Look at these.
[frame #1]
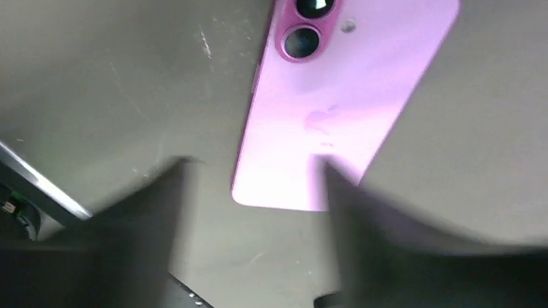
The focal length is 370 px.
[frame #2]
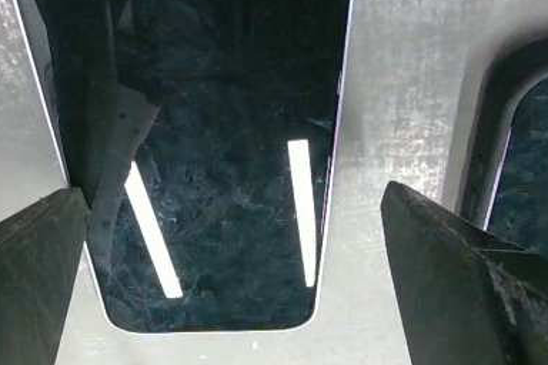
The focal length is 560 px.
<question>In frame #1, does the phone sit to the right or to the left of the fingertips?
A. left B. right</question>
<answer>B</answer>
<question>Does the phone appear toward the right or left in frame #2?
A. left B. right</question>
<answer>A</answer>
